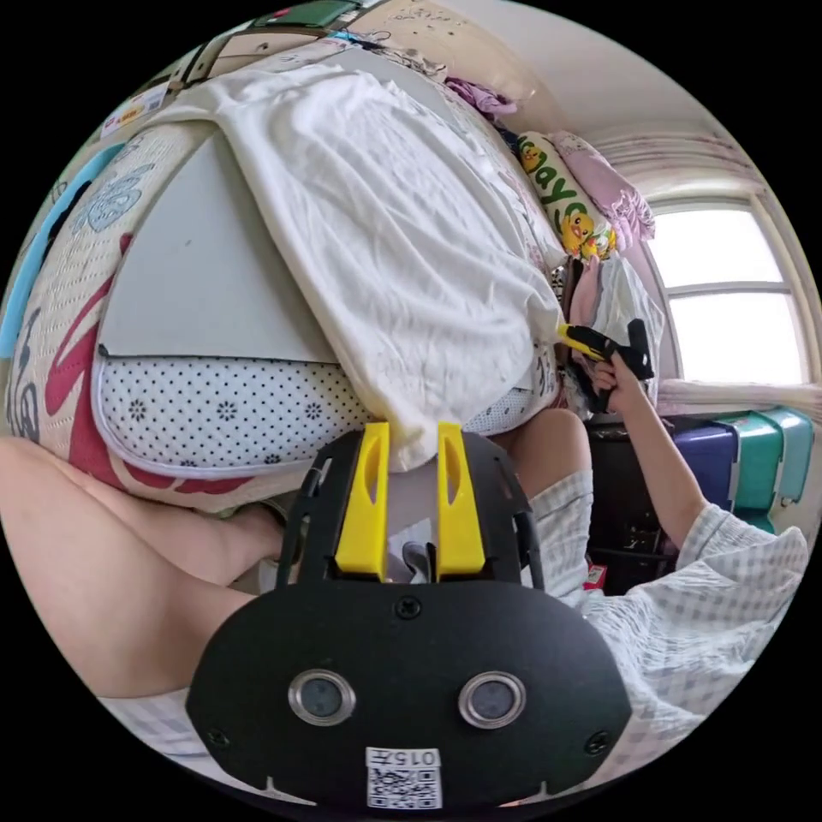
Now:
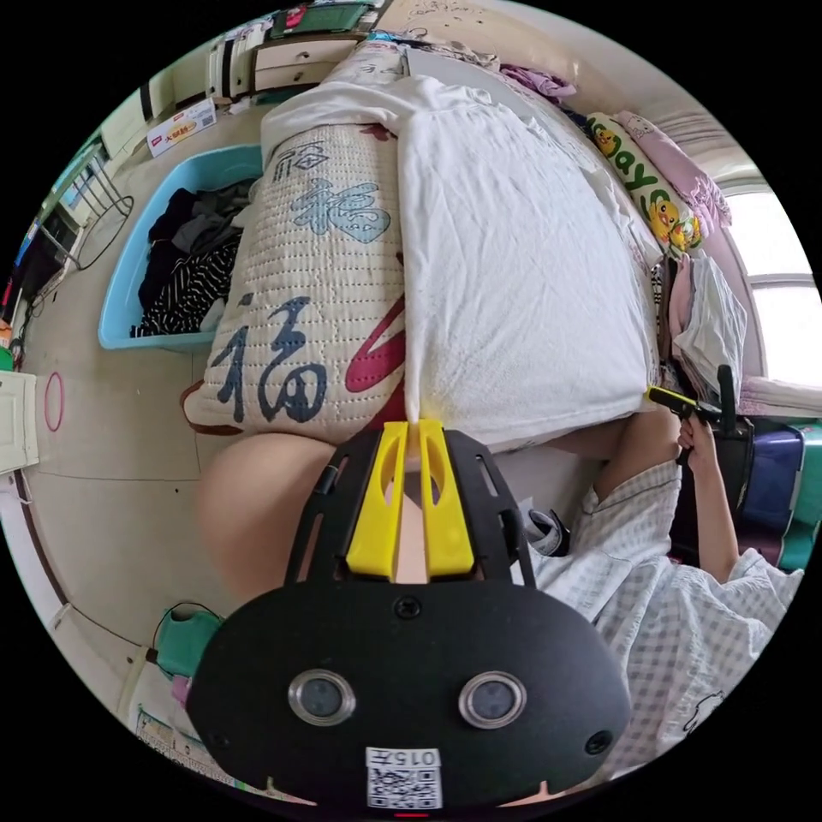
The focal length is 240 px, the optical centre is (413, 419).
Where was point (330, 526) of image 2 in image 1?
on the gripper
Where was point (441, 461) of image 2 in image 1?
moved
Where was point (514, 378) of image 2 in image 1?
[225, 374]
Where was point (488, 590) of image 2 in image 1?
on the gripper
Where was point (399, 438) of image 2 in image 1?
moved
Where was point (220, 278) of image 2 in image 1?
out of view
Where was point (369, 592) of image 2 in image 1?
on the gripper
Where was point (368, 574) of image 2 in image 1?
on the gripper
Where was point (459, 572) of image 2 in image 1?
on the gripper
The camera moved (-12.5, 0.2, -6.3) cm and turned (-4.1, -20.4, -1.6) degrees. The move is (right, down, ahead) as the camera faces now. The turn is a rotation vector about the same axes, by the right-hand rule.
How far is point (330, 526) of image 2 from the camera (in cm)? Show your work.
In image 1: it moves with the camera, so can't triangulate
Depth by eye ≈ 6.9 cm
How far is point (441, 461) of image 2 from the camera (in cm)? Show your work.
In image 1: it moved, so can't triangulate
Depth by eye ≈ 9.7 cm
